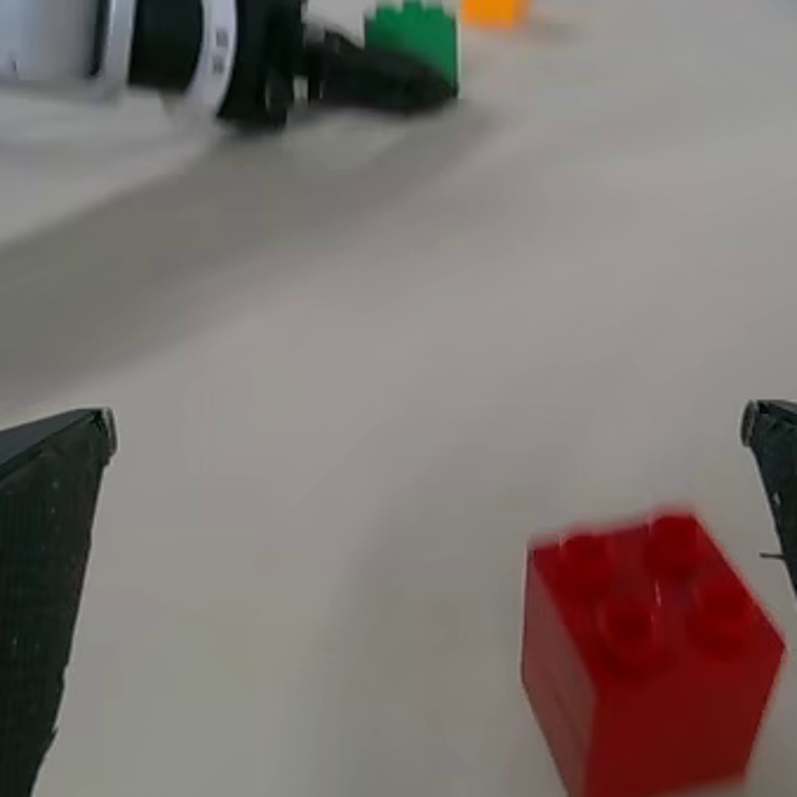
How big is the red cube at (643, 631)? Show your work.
True size ≈ 4.7 cm
Opposite edges: (613, 528), (692, 792)
Size in pixels = √((692 - 613)² + (792 - 528)²) = 276 px
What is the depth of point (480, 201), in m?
0.352
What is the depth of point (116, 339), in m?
0.291
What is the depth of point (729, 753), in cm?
15.6
